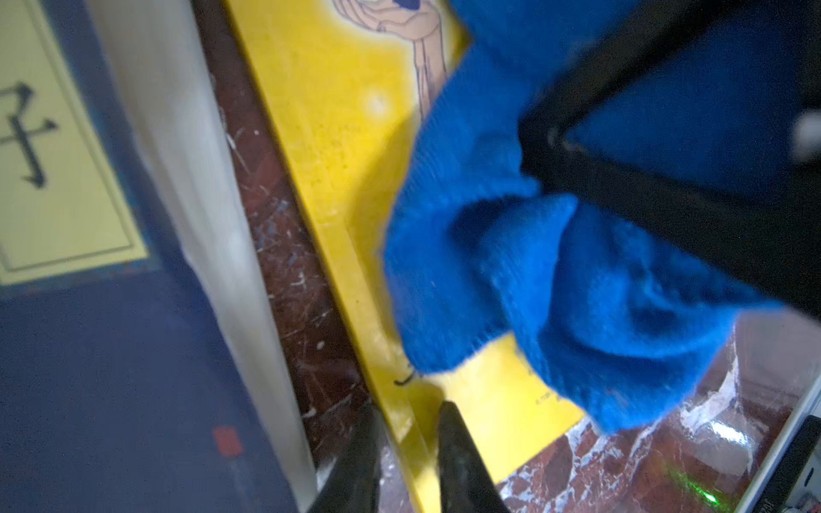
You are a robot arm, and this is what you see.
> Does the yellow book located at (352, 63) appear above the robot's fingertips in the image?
Yes.
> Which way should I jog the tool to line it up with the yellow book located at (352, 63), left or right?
The yellow book located at (352, 63) lies to the gripper's left.
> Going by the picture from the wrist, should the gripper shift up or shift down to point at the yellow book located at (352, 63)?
In the gripper's camera frame, the direction toward the yellow book located at (352, 63) is up.
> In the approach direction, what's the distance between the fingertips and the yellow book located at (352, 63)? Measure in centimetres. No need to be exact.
Ignoring sideways offset, the yellow book located at (352, 63) is ahead of the fingertips along the gripper's pointing direction by 3cm.
